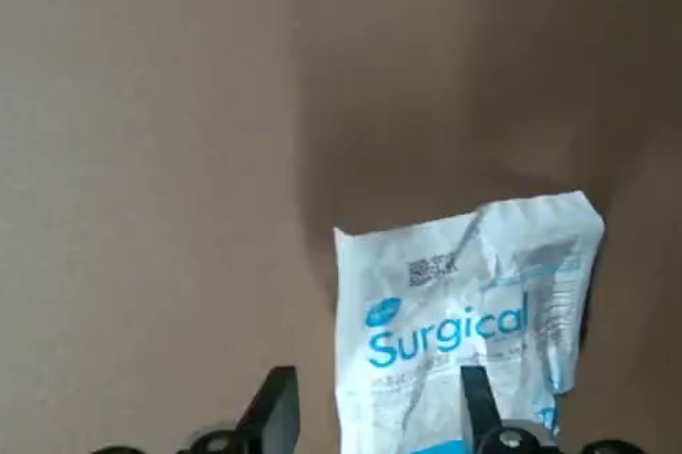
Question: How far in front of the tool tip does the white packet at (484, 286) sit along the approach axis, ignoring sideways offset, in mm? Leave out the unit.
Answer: 33

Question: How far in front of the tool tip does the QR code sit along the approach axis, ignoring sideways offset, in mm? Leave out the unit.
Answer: 26

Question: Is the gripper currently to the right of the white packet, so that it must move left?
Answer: no

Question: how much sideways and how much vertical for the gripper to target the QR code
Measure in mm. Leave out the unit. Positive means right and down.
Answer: (+14, -28)

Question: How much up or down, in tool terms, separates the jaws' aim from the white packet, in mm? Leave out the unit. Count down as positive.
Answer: -21

